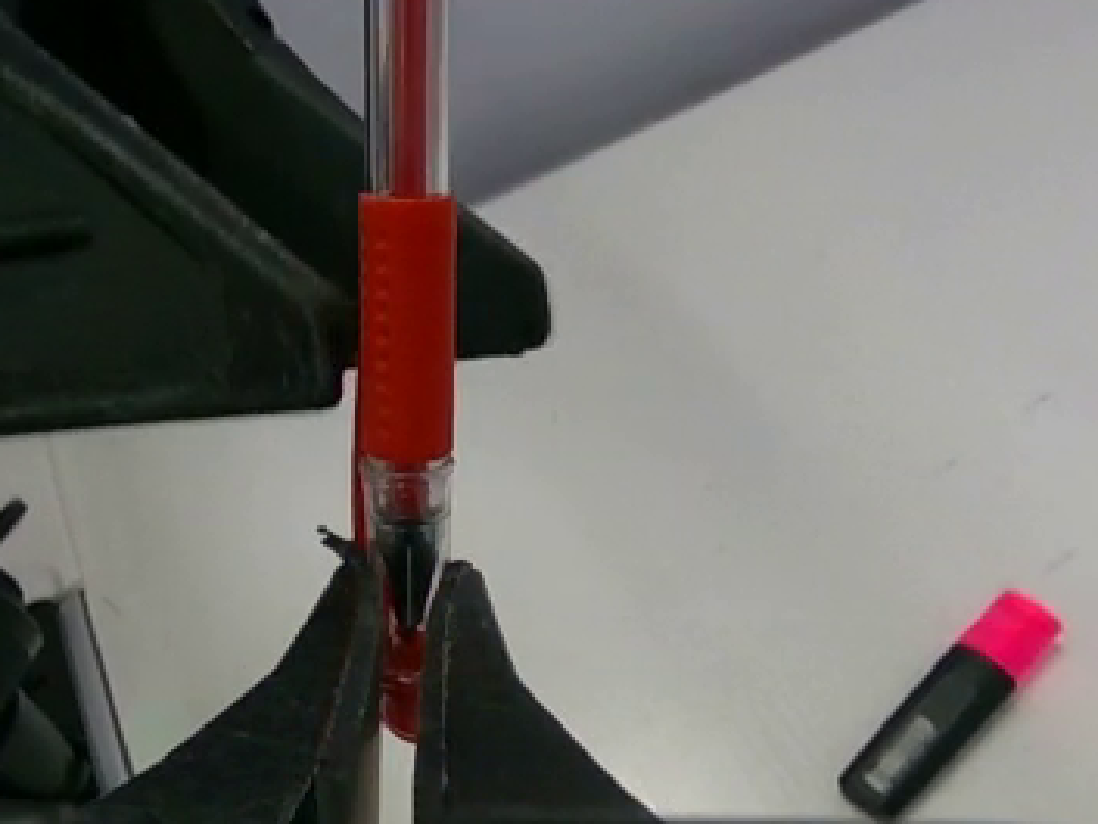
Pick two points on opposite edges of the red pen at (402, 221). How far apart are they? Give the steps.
Actual size ≈ 1.0 cm
Opposite edges: (358, 221), (455, 222)
Size in the image = √((455 - 358)² + (222 - 221)²) = 97 px
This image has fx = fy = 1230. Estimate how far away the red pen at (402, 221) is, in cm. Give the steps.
Depth = focal length · actual size / size in the image = 1230 · 1.0 / 97 = 12.7 cm
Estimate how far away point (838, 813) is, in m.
0.444
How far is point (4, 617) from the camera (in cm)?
44.2
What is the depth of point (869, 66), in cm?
73.2
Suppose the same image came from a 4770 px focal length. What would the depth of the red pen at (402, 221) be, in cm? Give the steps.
Depth = focal length · actual size / size in the image = 4770 · 1.0 / 97 = 49.2 cm
